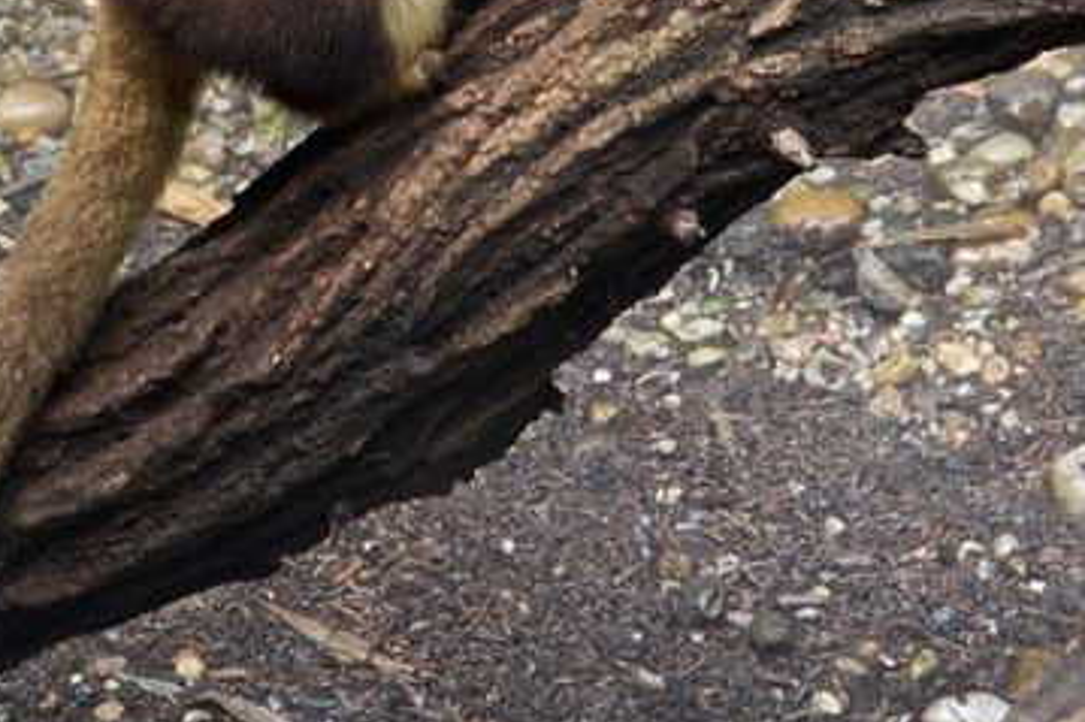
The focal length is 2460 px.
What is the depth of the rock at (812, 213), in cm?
580.5
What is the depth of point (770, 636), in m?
4.730
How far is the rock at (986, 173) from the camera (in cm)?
591.8
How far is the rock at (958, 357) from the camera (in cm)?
537.9
